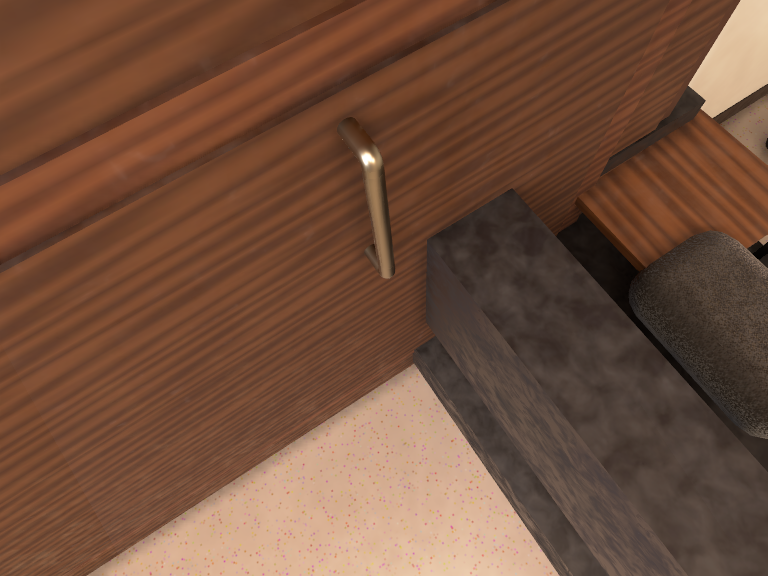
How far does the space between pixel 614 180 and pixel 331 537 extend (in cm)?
119.9

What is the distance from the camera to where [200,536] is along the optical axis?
1525mm

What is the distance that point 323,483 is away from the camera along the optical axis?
1559 millimetres

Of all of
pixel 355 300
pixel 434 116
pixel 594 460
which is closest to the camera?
pixel 434 116

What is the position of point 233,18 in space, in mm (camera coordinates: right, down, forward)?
(-117, -210, 415)

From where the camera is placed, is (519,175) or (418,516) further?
(418,516)

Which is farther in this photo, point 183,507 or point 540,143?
point 183,507

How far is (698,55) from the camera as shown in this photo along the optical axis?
3.229 feet

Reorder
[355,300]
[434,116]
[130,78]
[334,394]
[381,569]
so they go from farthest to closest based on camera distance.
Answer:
[381,569] → [334,394] → [355,300] → [434,116] → [130,78]

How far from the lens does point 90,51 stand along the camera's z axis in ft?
1.228

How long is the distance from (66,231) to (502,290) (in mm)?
614

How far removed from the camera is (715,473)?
28.86 inches

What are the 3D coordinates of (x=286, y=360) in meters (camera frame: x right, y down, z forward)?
(-0.180, 0.134, 0.985)

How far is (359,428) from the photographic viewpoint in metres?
1.614

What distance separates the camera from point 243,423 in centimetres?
113.3

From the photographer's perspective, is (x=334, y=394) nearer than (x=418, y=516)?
Yes

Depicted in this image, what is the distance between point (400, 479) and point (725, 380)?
0.889 m

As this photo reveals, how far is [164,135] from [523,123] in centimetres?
51.2

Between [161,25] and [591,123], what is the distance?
2.407 ft

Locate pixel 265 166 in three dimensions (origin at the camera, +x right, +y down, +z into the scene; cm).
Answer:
(-11.9, -12.2, 53.7)

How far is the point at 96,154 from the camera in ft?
1.413

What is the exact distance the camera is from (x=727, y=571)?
0.687m

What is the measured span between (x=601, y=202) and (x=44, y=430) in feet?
3.712
